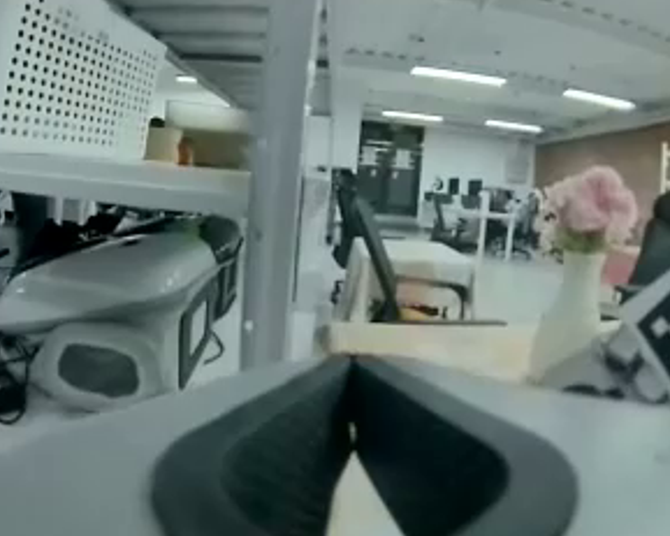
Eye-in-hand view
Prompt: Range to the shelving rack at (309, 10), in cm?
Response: Approx. 18 cm.

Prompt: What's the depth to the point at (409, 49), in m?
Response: Approx. 3.87 m.

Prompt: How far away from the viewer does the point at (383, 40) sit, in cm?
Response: Approx. 366 cm.

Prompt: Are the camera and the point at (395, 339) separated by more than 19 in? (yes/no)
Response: Yes.

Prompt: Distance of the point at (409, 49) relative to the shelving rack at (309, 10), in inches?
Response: Approx. 183 in.

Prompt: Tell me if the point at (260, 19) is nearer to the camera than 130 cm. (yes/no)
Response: Yes.

